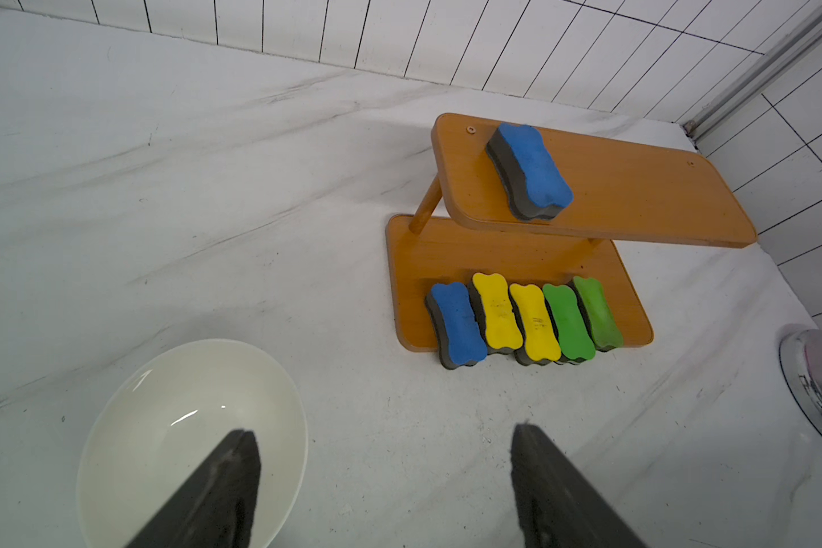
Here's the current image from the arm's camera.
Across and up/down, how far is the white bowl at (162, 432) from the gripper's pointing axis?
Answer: Left 15 centimeters, then down 15 centimeters.
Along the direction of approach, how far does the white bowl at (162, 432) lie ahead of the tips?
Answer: About 12 centimeters.
